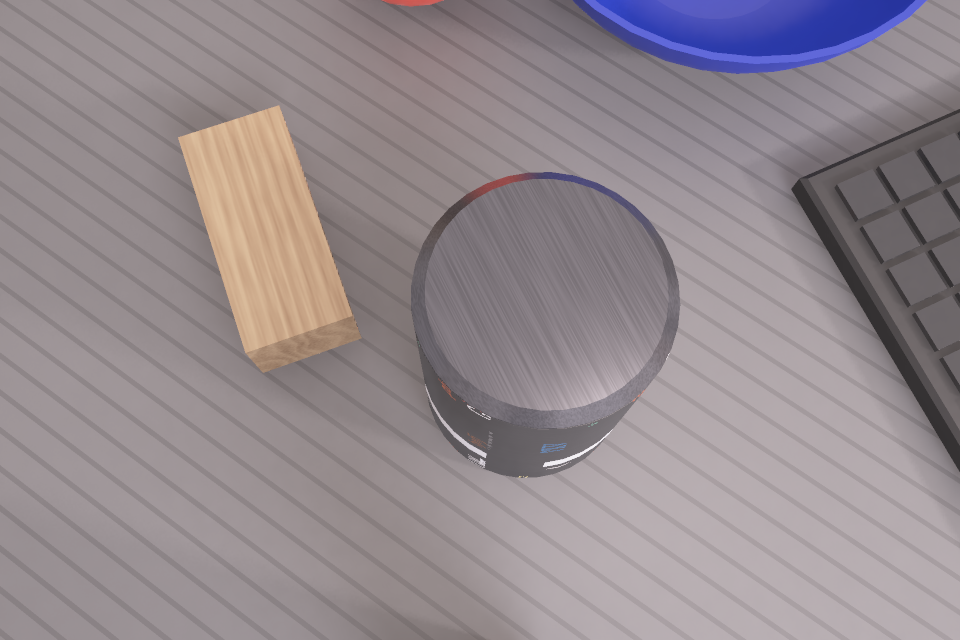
the block located at (268, 240) width across: 39 millimeters.
distance from the can located at (540, 319) to the block located at (268, 240): 133 millimeters.
the block located at (268, 240) measured length: 93 millimeters.
